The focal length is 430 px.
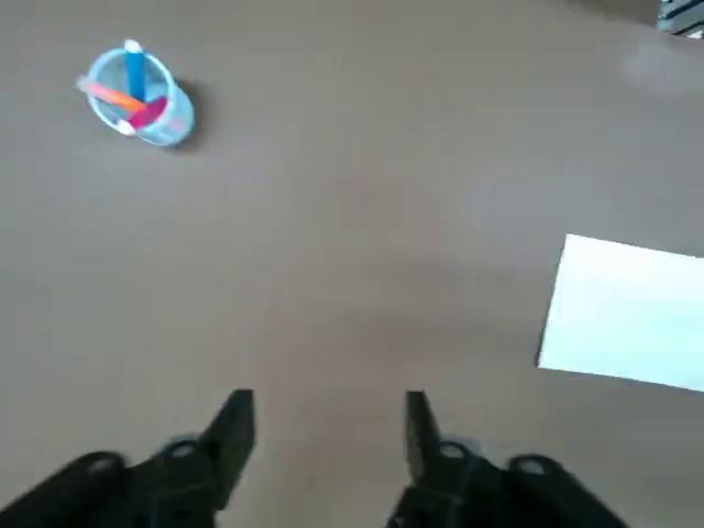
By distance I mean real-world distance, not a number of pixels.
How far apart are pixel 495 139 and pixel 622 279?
0.991ft

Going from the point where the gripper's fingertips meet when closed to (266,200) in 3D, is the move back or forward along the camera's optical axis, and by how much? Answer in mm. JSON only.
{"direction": "forward", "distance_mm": 433}

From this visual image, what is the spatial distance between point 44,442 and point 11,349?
0.143 m

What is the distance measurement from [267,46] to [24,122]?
326 mm

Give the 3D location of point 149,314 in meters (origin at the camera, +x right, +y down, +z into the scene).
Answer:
(-0.286, 0.061, 0.593)

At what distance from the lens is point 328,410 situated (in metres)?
0.642

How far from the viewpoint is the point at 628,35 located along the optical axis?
0.609 m

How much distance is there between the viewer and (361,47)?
573 millimetres

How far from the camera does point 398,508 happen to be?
0.081 m

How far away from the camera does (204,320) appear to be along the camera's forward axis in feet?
1.979

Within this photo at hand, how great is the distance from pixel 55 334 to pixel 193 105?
1.205 ft

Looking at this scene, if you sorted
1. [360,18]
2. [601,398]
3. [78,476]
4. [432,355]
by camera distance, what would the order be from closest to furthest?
[78,476]
[360,18]
[432,355]
[601,398]

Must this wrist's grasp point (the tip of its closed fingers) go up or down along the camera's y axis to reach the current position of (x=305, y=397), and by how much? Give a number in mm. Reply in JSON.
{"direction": "down", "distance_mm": 139}

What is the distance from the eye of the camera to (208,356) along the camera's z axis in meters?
0.611

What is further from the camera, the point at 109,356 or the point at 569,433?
the point at 569,433

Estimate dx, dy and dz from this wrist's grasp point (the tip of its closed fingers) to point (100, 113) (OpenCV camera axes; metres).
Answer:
(-0.273, -0.224, 0.314)

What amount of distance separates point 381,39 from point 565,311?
48.6cm

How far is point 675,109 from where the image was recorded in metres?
0.633

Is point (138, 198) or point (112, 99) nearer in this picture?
point (112, 99)

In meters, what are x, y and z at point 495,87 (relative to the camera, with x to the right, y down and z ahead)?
(0.200, -0.259, 0.600)

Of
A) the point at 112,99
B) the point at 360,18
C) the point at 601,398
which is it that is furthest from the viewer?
the point at 601,398

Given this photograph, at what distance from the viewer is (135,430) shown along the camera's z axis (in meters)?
0.615

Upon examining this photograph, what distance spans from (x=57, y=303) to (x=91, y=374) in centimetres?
11.0

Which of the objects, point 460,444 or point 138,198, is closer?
point 460,444

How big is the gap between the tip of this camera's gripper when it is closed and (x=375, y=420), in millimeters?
530

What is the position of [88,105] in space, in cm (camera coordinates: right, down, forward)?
(-34.4, -21.4, 54.8)

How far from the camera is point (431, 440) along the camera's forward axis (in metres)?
0.111
